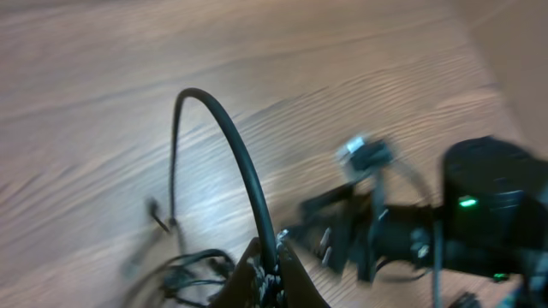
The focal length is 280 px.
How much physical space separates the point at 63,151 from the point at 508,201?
504 mm

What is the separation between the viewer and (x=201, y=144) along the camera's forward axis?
18.01 inches

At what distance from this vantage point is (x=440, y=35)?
2.361ft

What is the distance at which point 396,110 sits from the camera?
0.609 meters

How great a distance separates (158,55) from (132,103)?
0.099m

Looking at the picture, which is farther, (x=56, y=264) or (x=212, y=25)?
(x=212, y=25)

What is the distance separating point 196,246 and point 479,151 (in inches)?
14.66

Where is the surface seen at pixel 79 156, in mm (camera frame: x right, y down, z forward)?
(-282, 2, 397)

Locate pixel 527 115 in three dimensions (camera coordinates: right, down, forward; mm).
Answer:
(644, -98, 701)

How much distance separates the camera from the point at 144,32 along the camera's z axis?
47.1 cm

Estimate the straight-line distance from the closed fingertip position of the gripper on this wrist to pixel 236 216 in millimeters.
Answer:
364

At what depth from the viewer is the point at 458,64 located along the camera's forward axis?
71.4 cm

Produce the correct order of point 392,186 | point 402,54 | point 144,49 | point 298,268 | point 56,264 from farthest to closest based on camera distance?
point 402,54, point 392,186, point 144,49, point 56,264, point 298,268

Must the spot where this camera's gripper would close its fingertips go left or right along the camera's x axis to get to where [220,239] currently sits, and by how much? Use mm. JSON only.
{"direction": "left", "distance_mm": 84}

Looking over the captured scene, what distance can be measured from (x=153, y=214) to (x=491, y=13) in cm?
90.5

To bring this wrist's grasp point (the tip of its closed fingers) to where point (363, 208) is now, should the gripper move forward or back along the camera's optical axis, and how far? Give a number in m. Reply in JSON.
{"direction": "forward", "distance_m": 0.174}

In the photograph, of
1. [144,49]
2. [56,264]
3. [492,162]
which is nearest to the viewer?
[492,162]

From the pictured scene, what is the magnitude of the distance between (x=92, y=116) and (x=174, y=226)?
0.206m

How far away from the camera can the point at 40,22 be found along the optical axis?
42.4cm

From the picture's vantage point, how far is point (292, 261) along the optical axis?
0.243ft

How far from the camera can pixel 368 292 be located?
0.489m

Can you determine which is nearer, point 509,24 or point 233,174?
point 233,174

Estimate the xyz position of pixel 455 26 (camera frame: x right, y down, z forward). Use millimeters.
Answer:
(489, -346, 747)

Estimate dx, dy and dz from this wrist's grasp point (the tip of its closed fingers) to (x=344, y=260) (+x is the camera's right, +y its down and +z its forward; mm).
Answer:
(67, 67, 168)

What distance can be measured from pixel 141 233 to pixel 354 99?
0.462m

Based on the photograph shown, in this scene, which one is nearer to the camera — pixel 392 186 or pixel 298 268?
pixel 298 268

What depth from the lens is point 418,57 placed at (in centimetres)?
67.2
